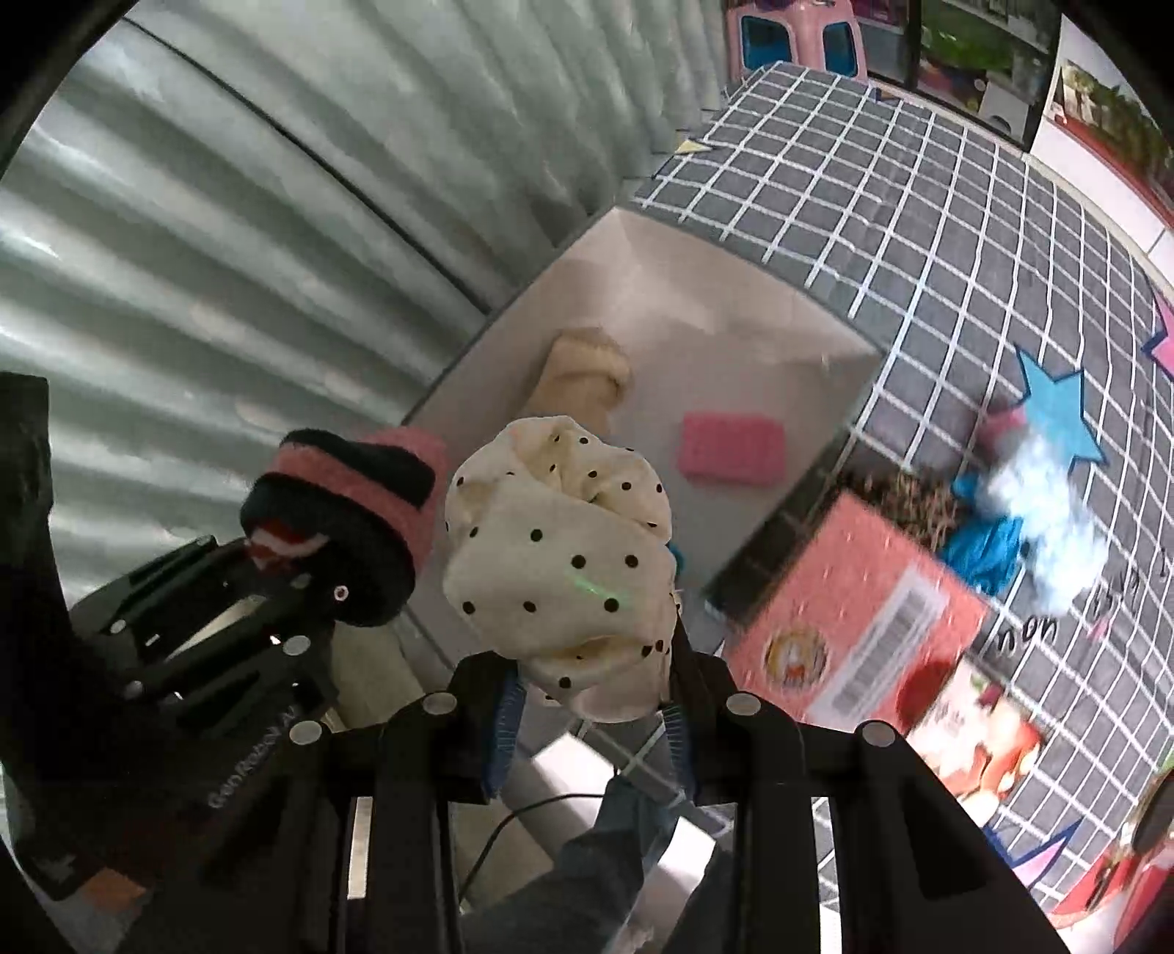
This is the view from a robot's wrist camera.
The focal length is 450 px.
wondering how long the pink rectangular foam sponge is
1. 246 mm 2. 130 mm 3. 464 mm 4. 69 mm
4. 69 mm

Which has the lower depth value, the dotted cream scrunchie or the blue cloth near x=980, y=551?
1. the dotted cream scrunchie 2. the blue cloth
1. the dotted cream scrunchie

How far from the dotted cream scrunchie near x=560, y=571 is the blue cloth near x=980, y=551?
1. 260 mm 2. 176 mm
1. 260 mm

